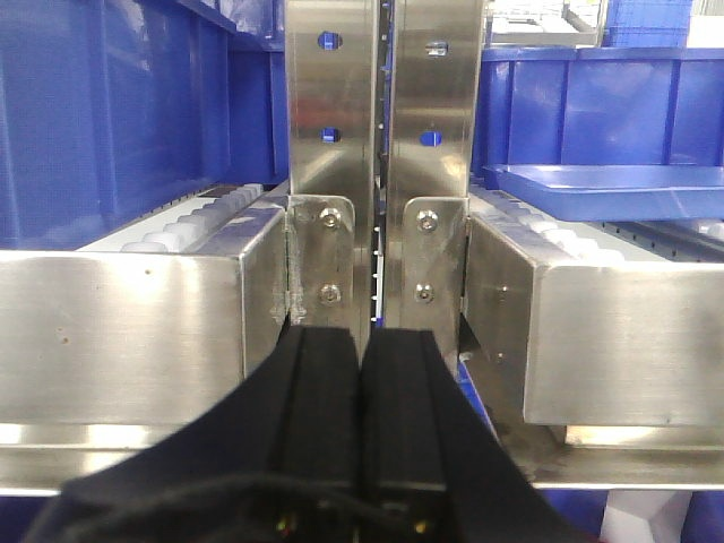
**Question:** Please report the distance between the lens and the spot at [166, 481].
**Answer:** Approximately 63 mm.

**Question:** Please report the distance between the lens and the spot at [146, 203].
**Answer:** Approximately 421 mm.

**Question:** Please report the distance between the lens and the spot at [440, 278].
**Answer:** Approximately 345 mm.

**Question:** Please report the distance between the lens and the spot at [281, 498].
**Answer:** Approximately 63 mm.

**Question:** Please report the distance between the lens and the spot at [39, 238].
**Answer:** Approximately 281 mm.

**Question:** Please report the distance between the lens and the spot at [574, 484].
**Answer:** Approximately 253 mm.

